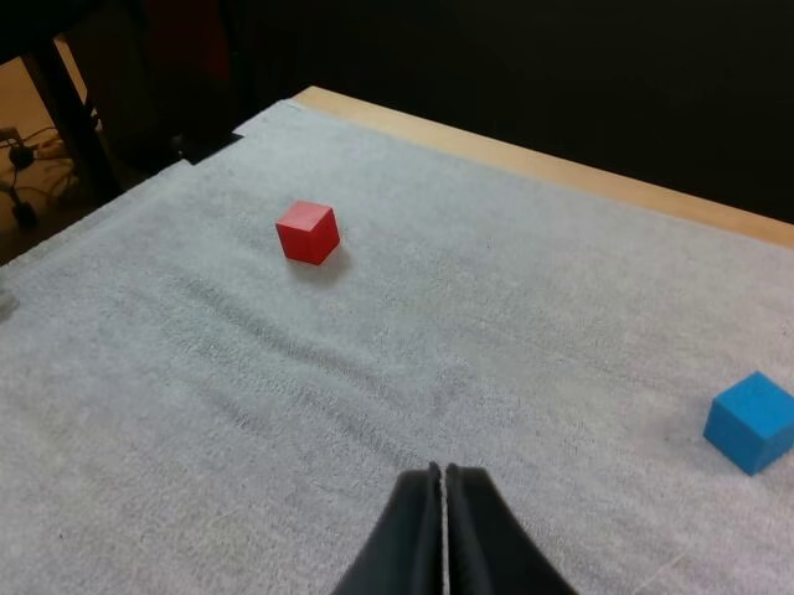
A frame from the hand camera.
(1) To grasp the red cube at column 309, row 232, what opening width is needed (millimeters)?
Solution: About 60 mm.
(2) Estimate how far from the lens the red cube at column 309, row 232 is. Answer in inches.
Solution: About 25.9 in.
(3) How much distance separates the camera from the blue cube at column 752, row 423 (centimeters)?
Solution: About 45.8 cm.
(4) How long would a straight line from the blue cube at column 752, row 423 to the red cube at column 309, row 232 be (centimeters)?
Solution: About 37.9 cm.
